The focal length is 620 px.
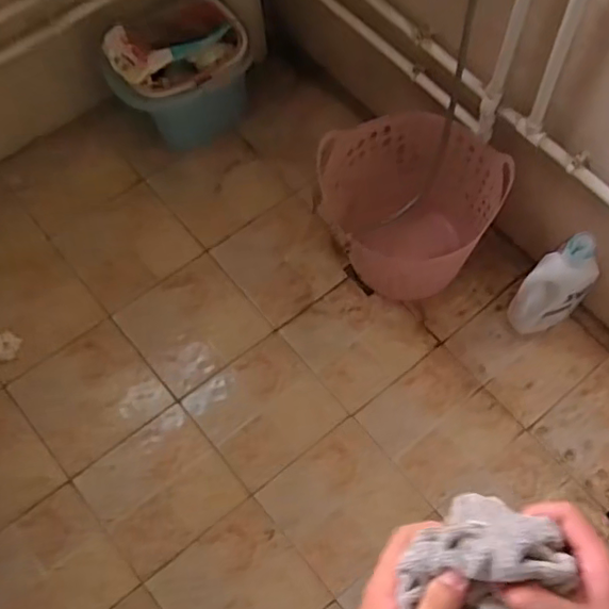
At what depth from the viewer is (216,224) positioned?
1768 mm

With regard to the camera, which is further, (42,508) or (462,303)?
(462,303)

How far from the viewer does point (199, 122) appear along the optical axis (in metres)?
1.774

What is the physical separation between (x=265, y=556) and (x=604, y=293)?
3.276 feet

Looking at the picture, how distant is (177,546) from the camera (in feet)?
4.409

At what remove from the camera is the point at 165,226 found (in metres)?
1.722

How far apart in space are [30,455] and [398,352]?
902mm

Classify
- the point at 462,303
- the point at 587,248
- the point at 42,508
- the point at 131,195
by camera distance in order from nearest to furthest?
the point at 587,248, the point at 42,508, the point at 462,303, the point at 131,195

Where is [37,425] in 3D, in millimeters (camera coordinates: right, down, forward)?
(-625, 289, 1481)

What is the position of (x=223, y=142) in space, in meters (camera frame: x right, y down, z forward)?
(-0.223, -0.446, 1.825)

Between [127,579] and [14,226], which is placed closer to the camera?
[127,579]

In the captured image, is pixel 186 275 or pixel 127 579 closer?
pixel 127 579

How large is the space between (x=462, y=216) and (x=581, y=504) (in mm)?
748

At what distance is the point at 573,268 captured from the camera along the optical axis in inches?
51.39

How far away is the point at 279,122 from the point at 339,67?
227mm

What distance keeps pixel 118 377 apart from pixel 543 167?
1.098 metres

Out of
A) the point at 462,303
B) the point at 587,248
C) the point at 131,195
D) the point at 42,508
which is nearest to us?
the point at 587,248

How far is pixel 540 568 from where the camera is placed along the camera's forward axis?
13.40 inches

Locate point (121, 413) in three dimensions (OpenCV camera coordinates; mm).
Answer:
(-436, 265, 1498)

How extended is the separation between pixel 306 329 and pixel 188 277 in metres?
0.340

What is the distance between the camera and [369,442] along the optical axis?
1.435 metres

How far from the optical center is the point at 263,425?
1.462 m

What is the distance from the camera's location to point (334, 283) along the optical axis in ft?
5.322
